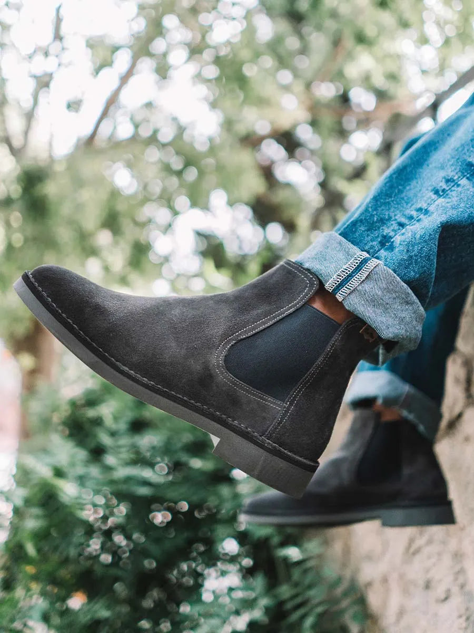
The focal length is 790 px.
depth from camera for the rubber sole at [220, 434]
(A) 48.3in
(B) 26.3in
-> B
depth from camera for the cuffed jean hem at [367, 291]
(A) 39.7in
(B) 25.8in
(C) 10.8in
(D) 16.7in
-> B
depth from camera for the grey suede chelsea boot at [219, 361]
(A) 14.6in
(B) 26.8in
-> B
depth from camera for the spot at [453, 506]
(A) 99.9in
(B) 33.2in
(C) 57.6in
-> B
